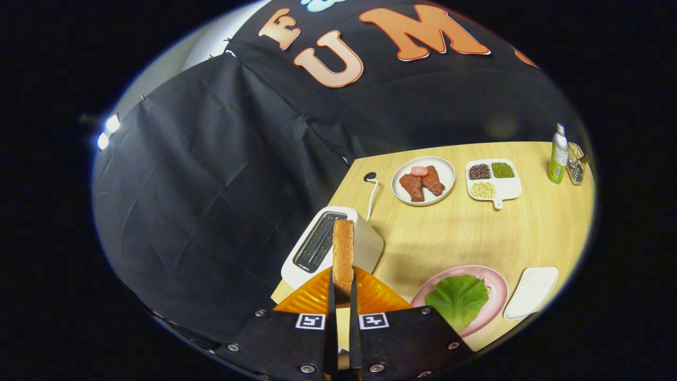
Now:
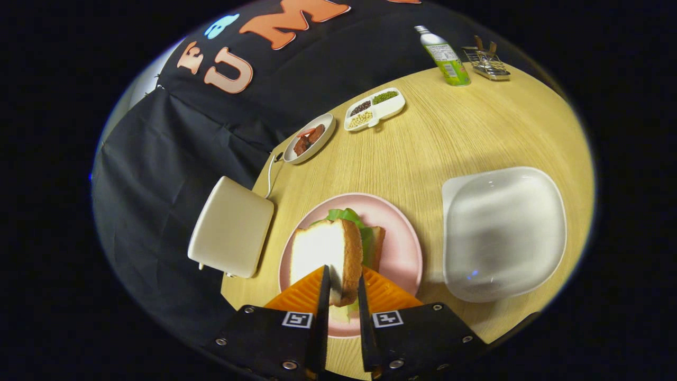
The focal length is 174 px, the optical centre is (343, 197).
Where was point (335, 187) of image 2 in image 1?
[457, 249]
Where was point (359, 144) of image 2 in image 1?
[480, 214]
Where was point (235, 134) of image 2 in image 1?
[312, 128]
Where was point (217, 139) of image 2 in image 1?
[290, 128]
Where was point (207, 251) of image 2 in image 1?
hidden
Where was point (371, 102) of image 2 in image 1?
[491, 171]
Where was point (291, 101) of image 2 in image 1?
[391, 117]
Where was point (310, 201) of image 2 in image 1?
[431, 254]
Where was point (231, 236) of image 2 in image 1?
hidden
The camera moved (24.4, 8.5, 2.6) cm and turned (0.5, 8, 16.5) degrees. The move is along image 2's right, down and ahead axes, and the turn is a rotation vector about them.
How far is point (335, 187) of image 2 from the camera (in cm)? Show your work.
In image 1: (457, 249)
Lens distortion: too large to triangulate
Depth ≈ 30.6 cm
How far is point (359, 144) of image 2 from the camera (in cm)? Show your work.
In image 1: (480, 214)
Lens distortion: too large to triangulate
Depth ≈ 32.9 cm
